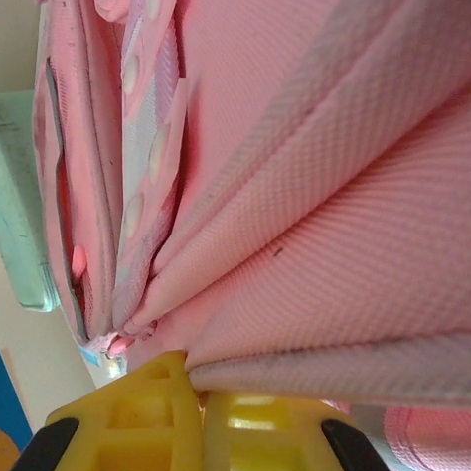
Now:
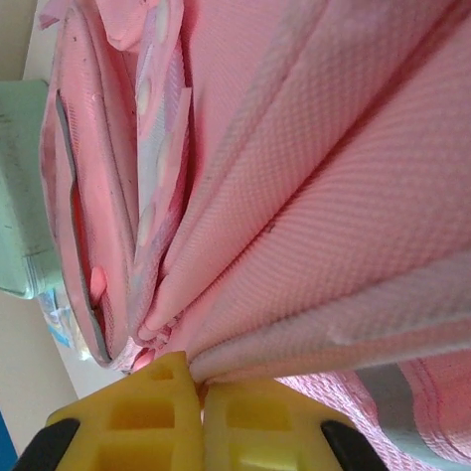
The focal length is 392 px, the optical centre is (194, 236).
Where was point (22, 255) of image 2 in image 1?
[38, 264]
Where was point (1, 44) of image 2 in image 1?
[11, 60]
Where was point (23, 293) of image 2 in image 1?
[42, 305]
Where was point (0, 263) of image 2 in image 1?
[20, 278]
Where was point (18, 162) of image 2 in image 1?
[29, 169]
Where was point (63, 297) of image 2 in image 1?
hidden
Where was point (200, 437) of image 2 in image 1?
on the gripper
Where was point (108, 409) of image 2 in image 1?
on the gripper
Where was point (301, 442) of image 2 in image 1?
on the gripper
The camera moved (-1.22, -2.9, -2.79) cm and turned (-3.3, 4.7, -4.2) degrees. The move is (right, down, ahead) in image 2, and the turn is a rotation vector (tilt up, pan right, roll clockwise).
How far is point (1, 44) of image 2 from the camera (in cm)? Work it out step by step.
In image 1: (11, 60)
Lens distortion: small
With the camera's turn undone = (11, 60) rotated by (3.3, -4.7, 4.2) degrees = (-21, 9)
Shift in y = 9 - 44 = -35 px
Pixels from centre = 9 - 236 = -227 px
Depth = (focal length · move down - pixels from centre · move ahead) / shift = (392 · (-2.9) - (-227) · (-2.79)) / (-35) = (-1136.8 - 633.33) / (-35) = -1770.13 / (-35) = 50.6 cm
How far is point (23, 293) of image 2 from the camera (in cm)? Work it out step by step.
In image 1: (42, 305)
Lens distortion: small
With the camera's turn undone = (42, 305) rotated by (3.3, -4.7, 4.2) degrees = (1, 271)
Shift in x = 1 - 23 = -22 px
Pixels from centre = 1 - 194 = -193 px
Depth = (focal length · move right - pixels from centre · move ahead) / shift = (392 · (-1.22) - (-193) · (-2.79)) / (-22) = (-478.24 - 538.47) / (-22) = -1016.71 / (-22) = 46.2 cm
